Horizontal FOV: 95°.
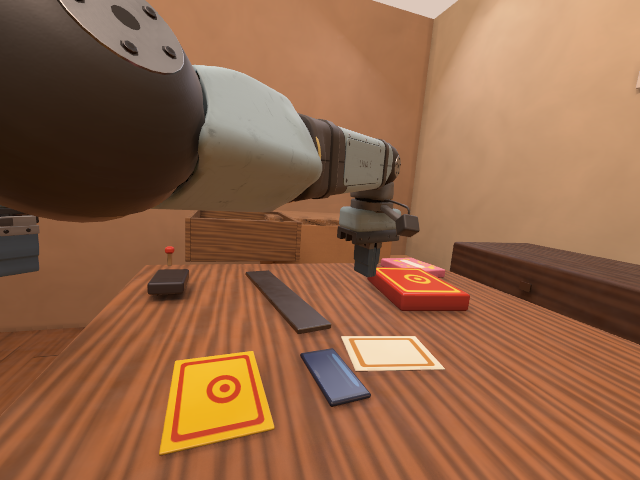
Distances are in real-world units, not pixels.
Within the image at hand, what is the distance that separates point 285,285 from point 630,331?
0.981 meters

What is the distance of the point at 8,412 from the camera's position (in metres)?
0.397

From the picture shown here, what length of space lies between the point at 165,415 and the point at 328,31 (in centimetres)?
253.1

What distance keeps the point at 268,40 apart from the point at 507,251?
202.9 centimetres

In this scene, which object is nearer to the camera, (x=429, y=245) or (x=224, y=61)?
(x=224, y=61)

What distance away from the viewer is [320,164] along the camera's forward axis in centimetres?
21.6

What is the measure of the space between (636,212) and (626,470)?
1.301 meters

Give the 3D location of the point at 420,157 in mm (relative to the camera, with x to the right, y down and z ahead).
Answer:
(872, -715, 2548)

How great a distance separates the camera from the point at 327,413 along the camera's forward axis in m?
0.437

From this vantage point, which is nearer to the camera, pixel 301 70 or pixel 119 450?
pixel 119 450

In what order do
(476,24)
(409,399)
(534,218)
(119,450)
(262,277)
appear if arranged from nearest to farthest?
(119,450) < (409,399) < (262,277) < (534,218) < (476,24)

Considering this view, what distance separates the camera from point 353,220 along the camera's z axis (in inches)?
17.93

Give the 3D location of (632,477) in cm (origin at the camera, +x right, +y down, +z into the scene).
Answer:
(39.1, 29.7, 36.8)

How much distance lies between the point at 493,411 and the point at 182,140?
0.572m

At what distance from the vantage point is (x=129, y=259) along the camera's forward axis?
2.043 meters

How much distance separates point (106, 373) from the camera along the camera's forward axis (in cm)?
48.9

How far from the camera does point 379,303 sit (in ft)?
2.940

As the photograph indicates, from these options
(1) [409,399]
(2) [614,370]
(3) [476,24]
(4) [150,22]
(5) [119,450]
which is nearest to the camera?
(4) [150,22]

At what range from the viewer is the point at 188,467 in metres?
0.339

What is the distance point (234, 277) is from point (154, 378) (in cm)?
56.8

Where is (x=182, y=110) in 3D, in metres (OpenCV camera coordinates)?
(-0.056, -0.052, 0.119)

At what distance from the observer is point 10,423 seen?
0.380 meters

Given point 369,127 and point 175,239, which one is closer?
point 175,239
